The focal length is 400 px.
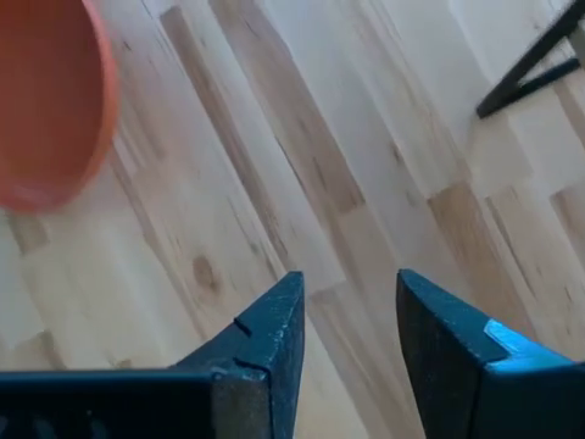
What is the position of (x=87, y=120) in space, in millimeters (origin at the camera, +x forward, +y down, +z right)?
(345, -85, -175)

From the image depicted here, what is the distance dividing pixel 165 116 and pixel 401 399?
32.0cm

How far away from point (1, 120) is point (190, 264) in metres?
0.215

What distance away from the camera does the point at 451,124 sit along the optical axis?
1.060 ft

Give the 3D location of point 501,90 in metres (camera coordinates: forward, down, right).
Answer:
(0.263, -0.088, 0.144)

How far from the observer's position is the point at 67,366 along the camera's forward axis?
0.371m

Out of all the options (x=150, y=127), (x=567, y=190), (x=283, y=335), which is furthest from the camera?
(x=150, y=127)

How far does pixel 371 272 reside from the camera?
1.094 feet

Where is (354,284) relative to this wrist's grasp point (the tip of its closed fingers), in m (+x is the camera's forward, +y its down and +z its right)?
(0.227, 0.037, 0.036)

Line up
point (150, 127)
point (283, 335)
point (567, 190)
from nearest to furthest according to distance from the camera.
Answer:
point (283, 335) → point (567, 190) → point (150, 127)

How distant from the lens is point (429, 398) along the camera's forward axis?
0.080 metres

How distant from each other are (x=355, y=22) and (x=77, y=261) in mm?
324

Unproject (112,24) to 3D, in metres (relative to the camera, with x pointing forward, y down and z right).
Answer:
(0.359, -0.174, -0.160)

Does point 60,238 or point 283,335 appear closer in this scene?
point 283,335

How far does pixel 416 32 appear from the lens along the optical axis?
326 millimetres

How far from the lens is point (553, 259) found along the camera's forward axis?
0.314 m

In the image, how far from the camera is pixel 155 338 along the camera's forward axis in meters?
0.359

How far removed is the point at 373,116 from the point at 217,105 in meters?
0.135

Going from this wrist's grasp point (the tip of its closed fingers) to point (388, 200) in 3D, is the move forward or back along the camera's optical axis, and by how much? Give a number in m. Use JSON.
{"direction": "forward", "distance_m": 0.222}

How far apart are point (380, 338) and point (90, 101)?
0.318m

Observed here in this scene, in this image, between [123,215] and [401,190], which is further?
[123,215]

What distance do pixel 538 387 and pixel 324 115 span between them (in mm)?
309

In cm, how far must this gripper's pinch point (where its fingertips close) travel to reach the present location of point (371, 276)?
23.3

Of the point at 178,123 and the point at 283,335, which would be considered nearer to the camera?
the point at 283,335

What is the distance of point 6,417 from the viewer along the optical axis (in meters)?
0.036

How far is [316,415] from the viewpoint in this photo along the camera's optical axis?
34.1 cm

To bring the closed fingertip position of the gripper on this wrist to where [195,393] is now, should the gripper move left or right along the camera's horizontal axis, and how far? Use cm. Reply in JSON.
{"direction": "left", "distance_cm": 2.5}
